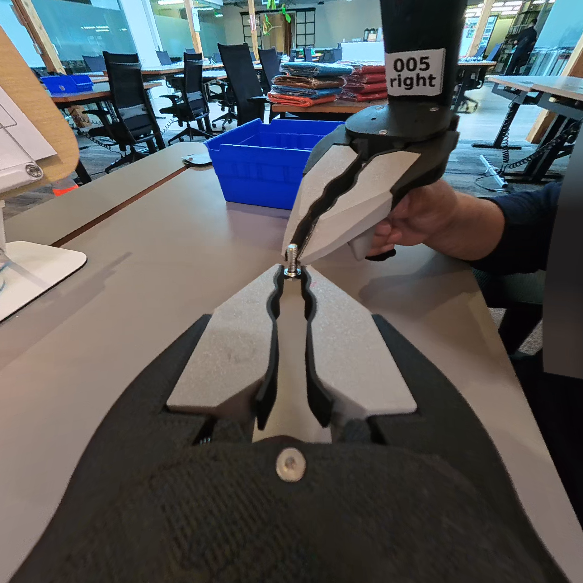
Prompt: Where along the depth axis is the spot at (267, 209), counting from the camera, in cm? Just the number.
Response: 45.7

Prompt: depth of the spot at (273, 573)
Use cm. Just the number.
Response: 3.8

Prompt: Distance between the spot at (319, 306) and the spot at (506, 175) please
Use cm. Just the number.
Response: 344.4

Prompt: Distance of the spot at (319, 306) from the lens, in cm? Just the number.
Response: 10.0

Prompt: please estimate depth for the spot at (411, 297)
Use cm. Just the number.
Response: 28.5

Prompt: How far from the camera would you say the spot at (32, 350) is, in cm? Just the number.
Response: 24.7

